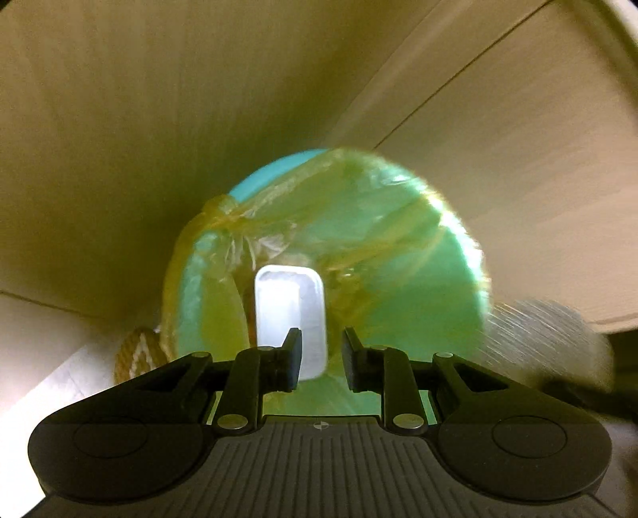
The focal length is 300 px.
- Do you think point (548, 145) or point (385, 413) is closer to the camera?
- Point (385, 413).
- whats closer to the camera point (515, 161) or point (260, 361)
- Point (260, 361).
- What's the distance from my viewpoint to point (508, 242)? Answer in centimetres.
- Approximately 30.3cm.
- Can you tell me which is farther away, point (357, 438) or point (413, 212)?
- Point (413, 212).
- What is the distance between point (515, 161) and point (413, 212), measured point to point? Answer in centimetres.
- Approximately 12.7cm.
